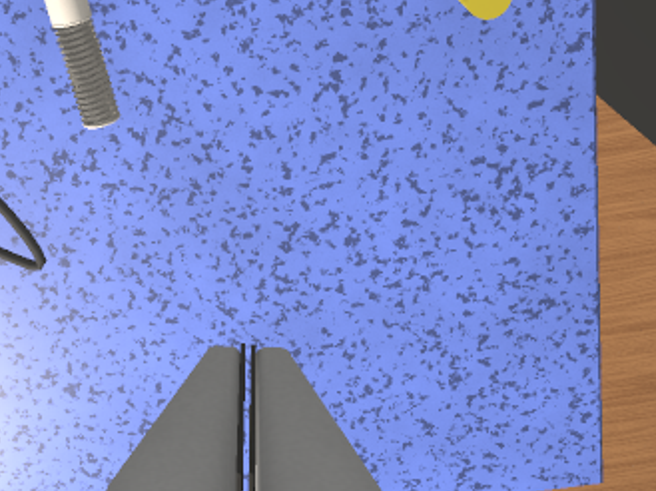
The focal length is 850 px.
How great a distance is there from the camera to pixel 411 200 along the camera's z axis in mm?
380

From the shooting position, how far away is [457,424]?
1.457 ft

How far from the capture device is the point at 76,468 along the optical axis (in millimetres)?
438

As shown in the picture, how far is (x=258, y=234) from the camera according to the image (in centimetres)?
38.1

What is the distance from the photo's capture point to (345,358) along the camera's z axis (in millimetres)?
418
